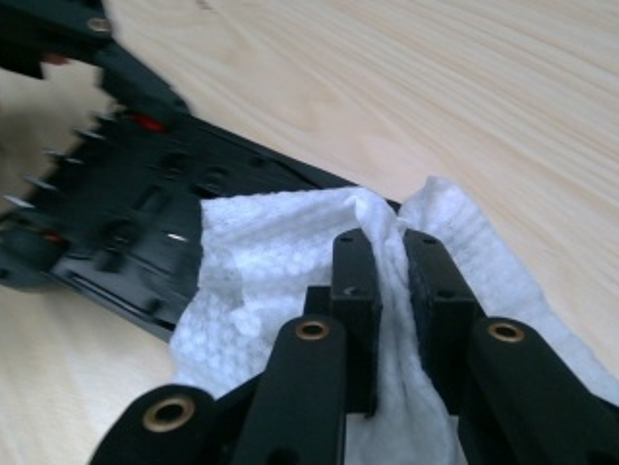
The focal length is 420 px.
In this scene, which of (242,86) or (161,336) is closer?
(161,336)

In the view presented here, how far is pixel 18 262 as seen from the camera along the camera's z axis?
0.409ft

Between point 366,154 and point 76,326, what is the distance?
0.129 meters

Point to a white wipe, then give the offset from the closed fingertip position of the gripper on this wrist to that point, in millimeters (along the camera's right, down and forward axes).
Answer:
[271,262], offset (-25, 0, -20)

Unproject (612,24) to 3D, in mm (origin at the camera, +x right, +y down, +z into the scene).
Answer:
(166, -115, 217)

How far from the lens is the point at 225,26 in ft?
0.872

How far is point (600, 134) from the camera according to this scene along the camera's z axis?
0.560 feet

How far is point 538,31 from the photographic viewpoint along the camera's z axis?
22.1 centimetres

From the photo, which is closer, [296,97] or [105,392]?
[105,392]

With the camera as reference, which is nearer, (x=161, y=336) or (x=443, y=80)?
(x=161, y=336)

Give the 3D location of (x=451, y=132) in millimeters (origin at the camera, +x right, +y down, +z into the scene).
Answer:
(64, -45, 183)

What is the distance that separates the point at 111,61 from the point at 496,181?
0.149 m

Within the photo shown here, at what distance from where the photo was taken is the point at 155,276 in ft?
0.400

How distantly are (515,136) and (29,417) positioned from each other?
205mm

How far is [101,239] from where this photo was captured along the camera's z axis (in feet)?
0.419

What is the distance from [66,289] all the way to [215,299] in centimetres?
9.6

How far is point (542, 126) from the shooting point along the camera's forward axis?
17.8 cm

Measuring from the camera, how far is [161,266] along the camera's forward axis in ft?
0.406
